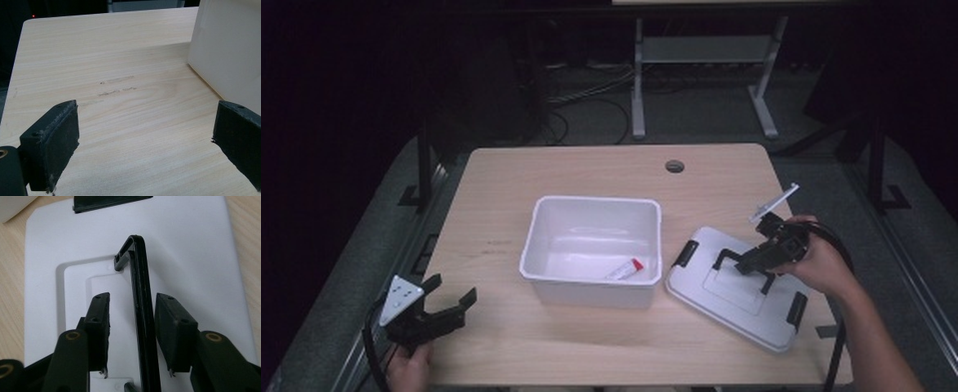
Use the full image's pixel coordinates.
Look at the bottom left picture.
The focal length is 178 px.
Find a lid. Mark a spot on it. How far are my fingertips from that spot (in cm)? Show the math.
Where the fingertips would meet: pixel (128, 304), depth ≈ 11.2 cm
Lid: pixel (195, 248), depth ≈ 13.5 cm
Ahead = object depth − fingertip depth = 13.5 − 11.2 = 2.3 cm
Right of the fingertips ≈ 5.3 cm
Down from the fingertips ≈ -4.1 cm
Straight-line distance = √(ahead² + right² + down²) = √(2.3² + 5.3² + (-4.1)²) = 7.1 cm
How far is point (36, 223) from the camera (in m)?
0.17
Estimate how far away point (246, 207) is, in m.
0.15
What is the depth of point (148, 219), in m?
0.14
